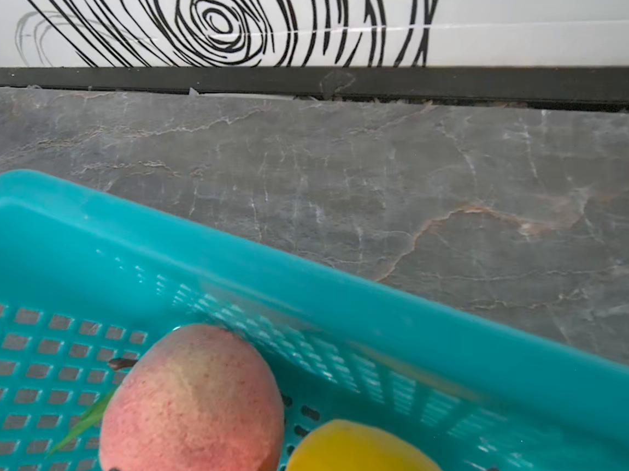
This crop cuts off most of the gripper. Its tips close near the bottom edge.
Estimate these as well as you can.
Along the gripper's pointing direction, the basket at (188, 256) lies ahead of the fingertips by 2.7 cm.
For a straight-on approach to the basket at (188, 256), shift the end effector 3.7 cm to the left and 3.9 cm up.
